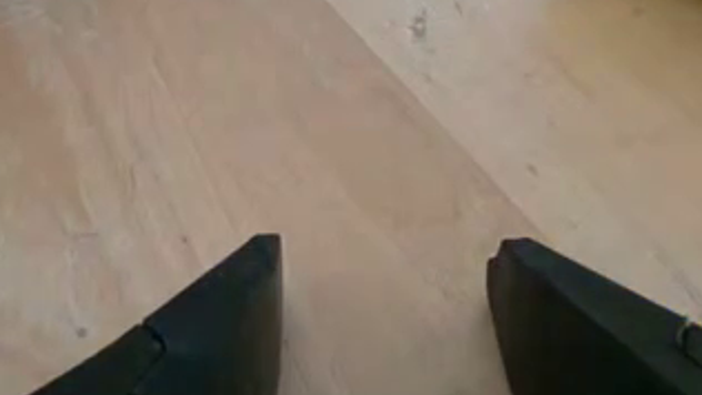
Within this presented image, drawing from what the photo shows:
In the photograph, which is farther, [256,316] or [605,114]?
[605,114]

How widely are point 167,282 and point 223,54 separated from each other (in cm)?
6.7

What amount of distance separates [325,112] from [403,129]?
0.65 inches

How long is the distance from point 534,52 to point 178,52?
0.267ft

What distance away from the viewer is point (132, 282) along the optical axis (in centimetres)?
11.4

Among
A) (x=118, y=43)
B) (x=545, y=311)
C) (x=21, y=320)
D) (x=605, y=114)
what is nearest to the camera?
(x=545, y=311)

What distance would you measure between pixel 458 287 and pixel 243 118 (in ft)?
0.189

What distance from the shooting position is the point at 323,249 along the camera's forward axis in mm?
120

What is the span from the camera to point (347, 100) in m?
0.150

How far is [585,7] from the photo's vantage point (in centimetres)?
18.0

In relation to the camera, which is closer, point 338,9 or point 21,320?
point 21,320

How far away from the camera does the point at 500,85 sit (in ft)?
0.506

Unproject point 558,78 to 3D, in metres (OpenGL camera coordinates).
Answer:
(0.044, 0.026, -0.156)

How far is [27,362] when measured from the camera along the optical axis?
103mm

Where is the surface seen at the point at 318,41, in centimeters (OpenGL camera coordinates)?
(-0.8, 3.7, -16.8)

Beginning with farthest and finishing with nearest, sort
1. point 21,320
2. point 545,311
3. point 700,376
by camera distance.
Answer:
point 21,320
point 545,311
point 700,376

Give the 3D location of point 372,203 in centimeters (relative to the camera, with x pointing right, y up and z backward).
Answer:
(0.4, -0.1, -12.8)

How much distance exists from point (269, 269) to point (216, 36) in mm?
92

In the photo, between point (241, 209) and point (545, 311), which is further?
point (241, 209)

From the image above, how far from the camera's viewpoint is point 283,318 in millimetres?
110

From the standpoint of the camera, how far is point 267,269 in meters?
0.093

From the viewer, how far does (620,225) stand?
0.124 m

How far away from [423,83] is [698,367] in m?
0.097
